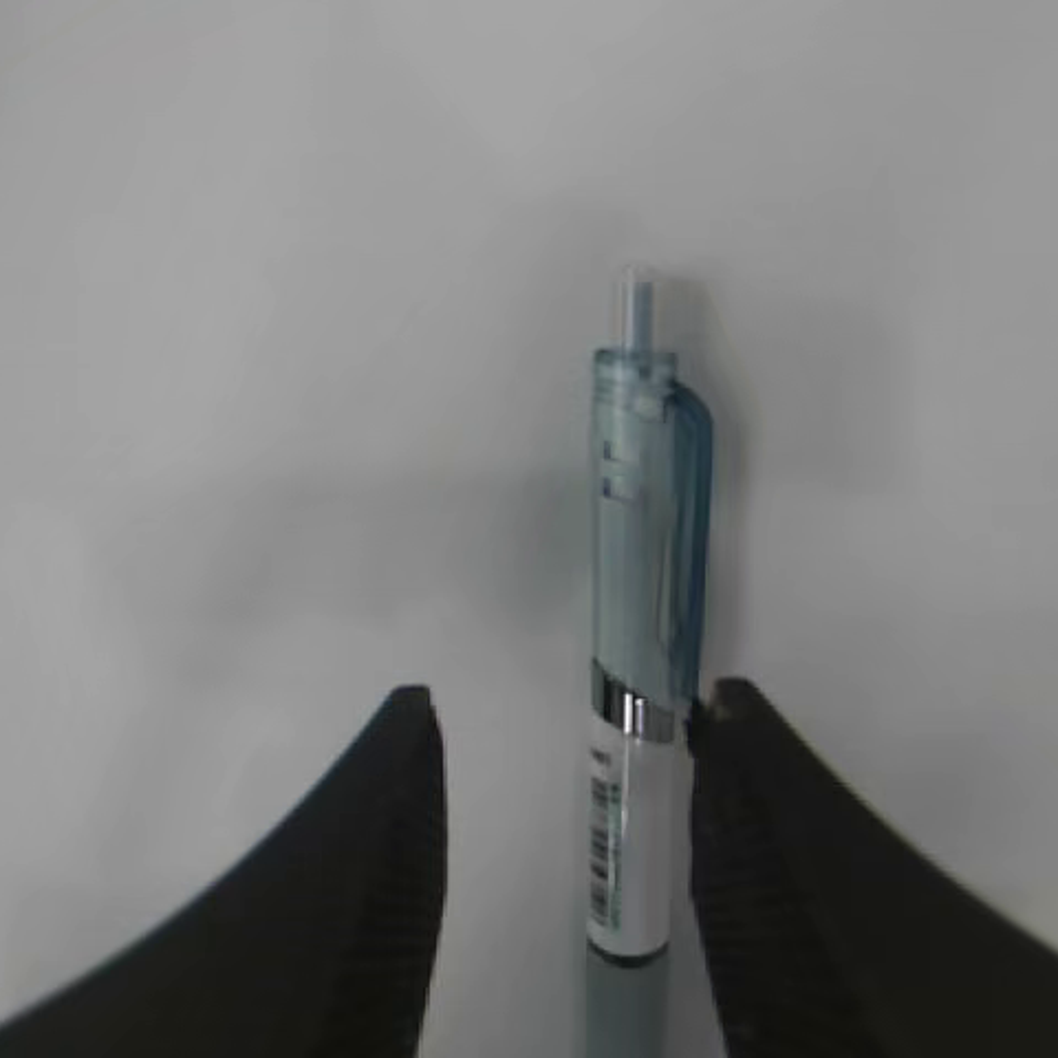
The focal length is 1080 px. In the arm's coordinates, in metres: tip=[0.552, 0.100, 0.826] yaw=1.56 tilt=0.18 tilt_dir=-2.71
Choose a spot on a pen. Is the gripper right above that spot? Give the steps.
Pen: at (640, 574)
Going straight down, the gripper lands at: (576, 605)
Gap right in the image ≈ 0.009 m
Gap up in the image ≈ 0.008 m
Image right, in the arm's axes = (cos(yaw), sin(yaw)) = (cos(1.56), sin(1.56)) = (0.011, 1.000)
Image up, in the arm's axes = (-sin(yaw), cos(yaw)) = (-1.000, 0.011)
Move = gap right × image right + gap up × image up = 0.009 × (0.011, 1.000) + 0.008 × (-1.000, 0.011) = (-0.008, 0.009) m
New position = tip + move = (0.552, 0.100) + (-0.008, 0.009) = (0.544, 0.109) m
Length of the move = √((-0.008)² + 0.009²) = 0.012 m
Lined up (within 0.02 m)? 0.012 < 0.02, so yes
